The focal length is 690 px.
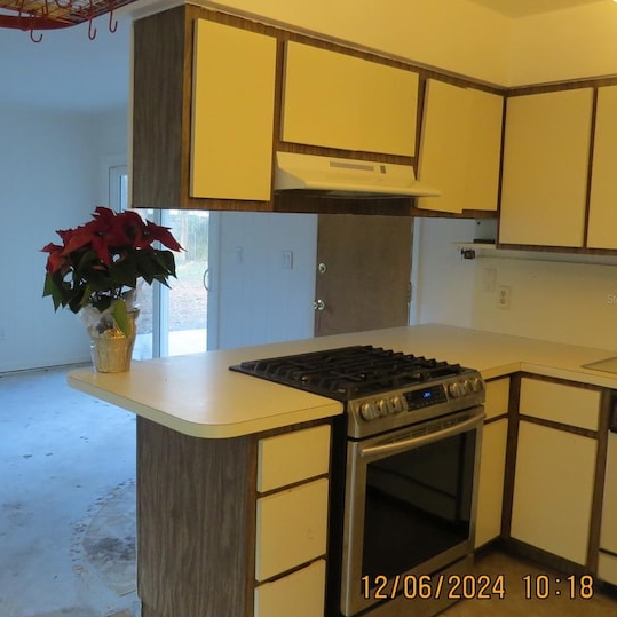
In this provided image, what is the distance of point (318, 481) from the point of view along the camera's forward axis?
6.79 ft

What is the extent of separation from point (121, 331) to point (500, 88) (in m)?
2.13

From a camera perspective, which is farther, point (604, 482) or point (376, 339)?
point (376, 339)

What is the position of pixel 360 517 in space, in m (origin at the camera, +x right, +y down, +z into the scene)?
(0.16, 0.64, 2.12)

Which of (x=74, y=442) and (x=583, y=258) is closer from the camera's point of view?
(x=583, y=258)

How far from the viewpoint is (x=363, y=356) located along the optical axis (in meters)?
2.68

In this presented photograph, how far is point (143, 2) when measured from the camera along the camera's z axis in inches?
84.8

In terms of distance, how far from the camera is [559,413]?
107 inches

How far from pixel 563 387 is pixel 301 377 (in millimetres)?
1107

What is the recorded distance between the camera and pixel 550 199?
121 inches

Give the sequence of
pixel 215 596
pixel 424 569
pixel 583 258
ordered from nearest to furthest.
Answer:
pixel 215 596, pixel 424 569, pixel 583 258

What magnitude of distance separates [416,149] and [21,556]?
245 cm

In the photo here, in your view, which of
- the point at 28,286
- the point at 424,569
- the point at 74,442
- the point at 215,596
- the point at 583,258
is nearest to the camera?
the point at 215,596

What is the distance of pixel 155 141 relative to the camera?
226 centimetres

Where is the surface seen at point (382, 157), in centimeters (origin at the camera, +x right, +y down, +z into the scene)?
(30, -61, 277)

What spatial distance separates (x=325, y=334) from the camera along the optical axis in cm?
427

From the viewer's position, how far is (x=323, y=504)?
210 centimetres

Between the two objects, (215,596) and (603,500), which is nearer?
(215,596)

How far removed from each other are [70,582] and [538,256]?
2.54 meters

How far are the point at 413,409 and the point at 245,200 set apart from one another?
2.94 ft

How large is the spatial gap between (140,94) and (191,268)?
365 cm

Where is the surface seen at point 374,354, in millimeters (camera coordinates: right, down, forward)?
(263, 181, 2731)

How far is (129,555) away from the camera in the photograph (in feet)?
9.86
